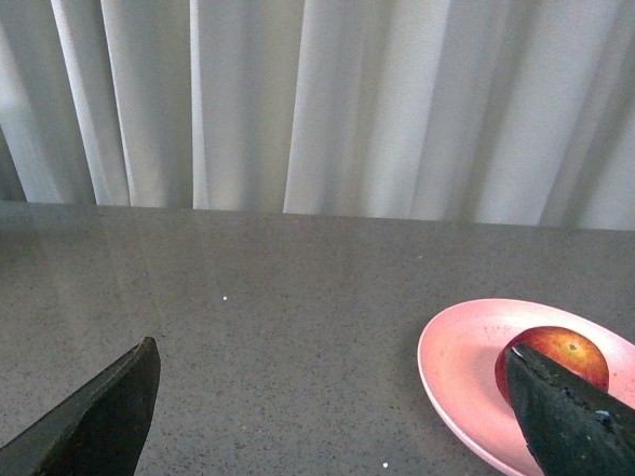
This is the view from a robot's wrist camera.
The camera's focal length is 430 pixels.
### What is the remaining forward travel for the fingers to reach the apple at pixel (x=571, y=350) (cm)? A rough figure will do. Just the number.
18

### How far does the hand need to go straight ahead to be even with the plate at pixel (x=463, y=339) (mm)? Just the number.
277

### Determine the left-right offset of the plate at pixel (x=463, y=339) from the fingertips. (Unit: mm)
right by 177

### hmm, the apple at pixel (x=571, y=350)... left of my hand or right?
right

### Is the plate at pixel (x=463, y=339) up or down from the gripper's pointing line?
down

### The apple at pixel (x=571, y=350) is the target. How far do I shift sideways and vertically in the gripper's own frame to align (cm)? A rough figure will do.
right by 22, down by 16

